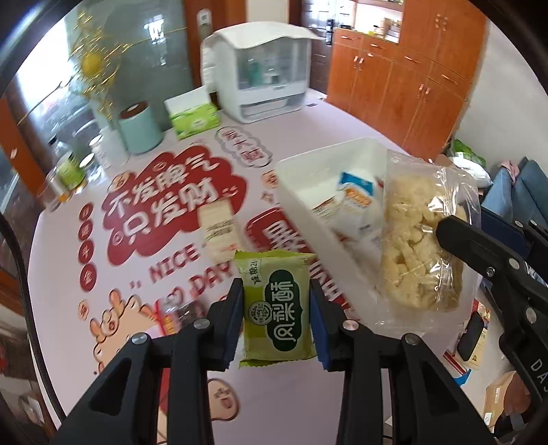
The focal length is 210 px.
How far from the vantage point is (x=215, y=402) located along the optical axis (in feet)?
0.665

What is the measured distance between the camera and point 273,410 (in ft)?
0.652

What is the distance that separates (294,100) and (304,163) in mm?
368

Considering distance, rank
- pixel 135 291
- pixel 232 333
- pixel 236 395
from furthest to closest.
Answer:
pixel 135 291
pixel 236 395
pixel 232 333

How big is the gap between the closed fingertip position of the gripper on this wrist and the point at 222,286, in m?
0.186

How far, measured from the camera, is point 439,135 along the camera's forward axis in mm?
1157

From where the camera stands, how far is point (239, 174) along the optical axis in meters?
0.426

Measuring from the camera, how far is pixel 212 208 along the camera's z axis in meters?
0.359

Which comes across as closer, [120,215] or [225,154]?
[120,215]

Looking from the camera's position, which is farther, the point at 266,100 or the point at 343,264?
the point at 266,100

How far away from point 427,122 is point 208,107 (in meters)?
1.689

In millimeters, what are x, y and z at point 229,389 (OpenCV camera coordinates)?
(-57, 205, 215)

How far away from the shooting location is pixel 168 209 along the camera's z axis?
37.5 centimetres

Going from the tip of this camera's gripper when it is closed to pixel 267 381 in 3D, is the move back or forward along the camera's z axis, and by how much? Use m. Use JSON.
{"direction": "forward", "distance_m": 0.093}

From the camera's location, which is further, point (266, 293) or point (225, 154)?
point (225, 154)

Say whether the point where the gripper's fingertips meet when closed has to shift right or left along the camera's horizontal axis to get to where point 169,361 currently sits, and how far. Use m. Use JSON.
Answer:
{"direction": "left", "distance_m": 0.037}

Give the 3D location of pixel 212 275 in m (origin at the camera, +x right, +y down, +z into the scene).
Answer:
(-0.091, 0.066, 0.305)

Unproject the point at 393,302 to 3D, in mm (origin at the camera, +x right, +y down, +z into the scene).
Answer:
(87, 50, 128)

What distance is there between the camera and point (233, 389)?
0.707 feet

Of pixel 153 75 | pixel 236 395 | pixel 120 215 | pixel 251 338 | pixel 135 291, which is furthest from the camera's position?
pixel 153 75

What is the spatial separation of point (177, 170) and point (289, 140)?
28.5cm

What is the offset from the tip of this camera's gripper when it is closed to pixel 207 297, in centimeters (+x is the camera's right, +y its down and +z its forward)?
(-9.4, 6.0, 15.5)

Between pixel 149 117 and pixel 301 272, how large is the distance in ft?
1.903

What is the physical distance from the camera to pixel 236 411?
0.644ft

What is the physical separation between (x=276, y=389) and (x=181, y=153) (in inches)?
21.13

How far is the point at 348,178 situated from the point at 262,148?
0.720ft

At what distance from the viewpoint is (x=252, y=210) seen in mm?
373
